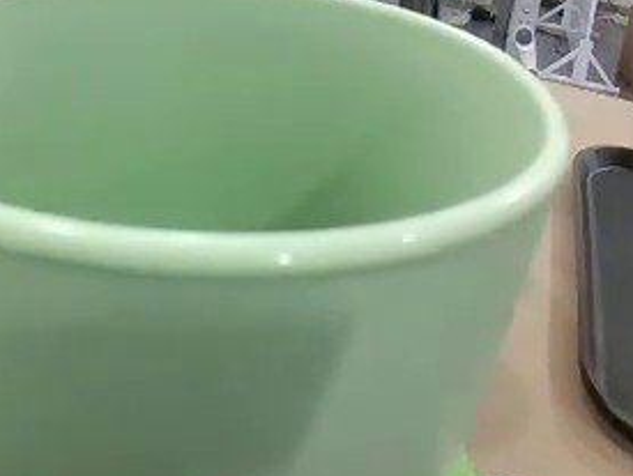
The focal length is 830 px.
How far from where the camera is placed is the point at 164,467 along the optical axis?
0.072 meters

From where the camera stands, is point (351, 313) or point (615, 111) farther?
point (615, 111)

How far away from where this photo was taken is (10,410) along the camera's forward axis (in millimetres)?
70

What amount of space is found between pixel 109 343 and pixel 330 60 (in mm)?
73

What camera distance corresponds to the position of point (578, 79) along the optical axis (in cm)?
360.2

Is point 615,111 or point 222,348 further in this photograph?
point 615,111

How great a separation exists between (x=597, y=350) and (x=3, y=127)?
370mm

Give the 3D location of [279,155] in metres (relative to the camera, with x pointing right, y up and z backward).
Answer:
(-0.006, 0.013, -0.133)

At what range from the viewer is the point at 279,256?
0.202 ft

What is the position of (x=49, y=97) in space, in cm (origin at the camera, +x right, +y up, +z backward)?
(-4.0, 2.1, -11.9)

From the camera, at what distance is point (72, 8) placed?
116 mm

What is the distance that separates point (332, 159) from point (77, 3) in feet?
0.151

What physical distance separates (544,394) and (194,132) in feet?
1.016

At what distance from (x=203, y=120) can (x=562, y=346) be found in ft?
1.131

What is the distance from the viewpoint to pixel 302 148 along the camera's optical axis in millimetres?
132

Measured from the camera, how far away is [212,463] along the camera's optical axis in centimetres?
7.2

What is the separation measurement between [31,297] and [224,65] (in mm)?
74

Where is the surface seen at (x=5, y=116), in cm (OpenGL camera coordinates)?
(-4.5, 1.8, -11.4)

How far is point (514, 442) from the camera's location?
0.364 metres

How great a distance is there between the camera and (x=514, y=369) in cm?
40.9
